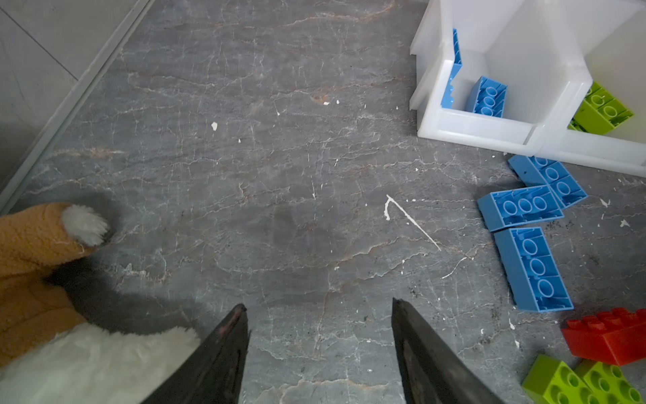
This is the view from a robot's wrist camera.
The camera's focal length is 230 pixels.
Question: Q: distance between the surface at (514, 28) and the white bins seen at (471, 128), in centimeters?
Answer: 15.3

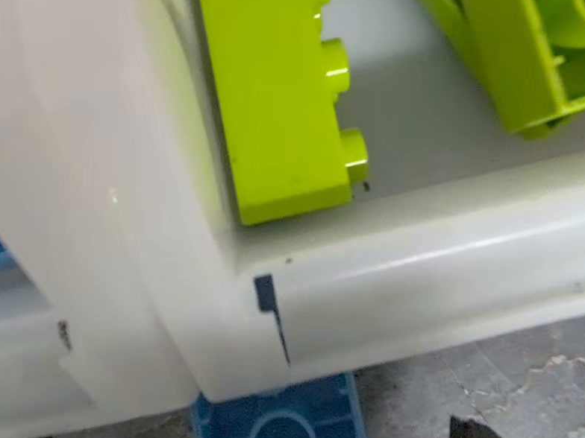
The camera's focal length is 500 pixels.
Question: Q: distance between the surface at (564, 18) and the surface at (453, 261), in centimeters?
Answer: 4.4

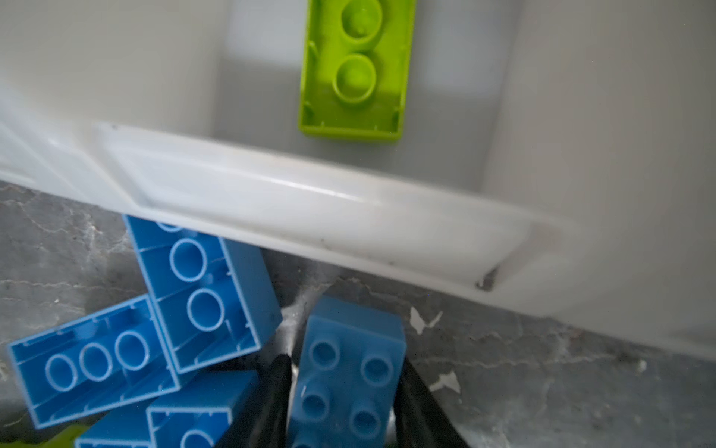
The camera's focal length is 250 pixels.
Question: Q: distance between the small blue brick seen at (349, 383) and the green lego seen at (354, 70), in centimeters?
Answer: 9.0

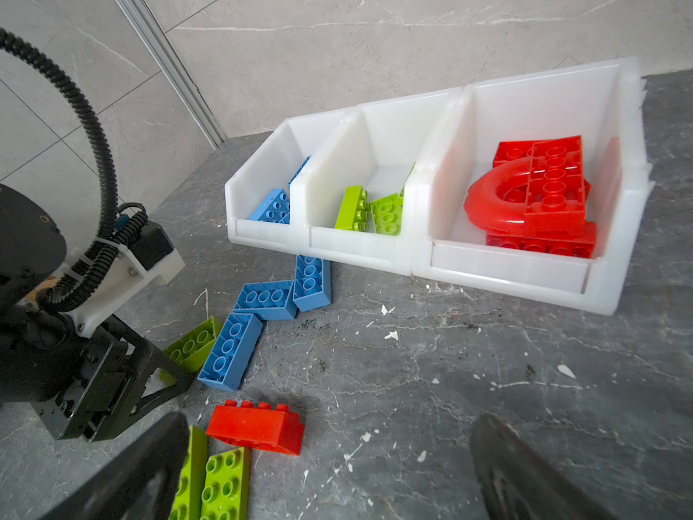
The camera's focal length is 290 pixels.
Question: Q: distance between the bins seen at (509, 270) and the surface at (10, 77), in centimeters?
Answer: 80.0

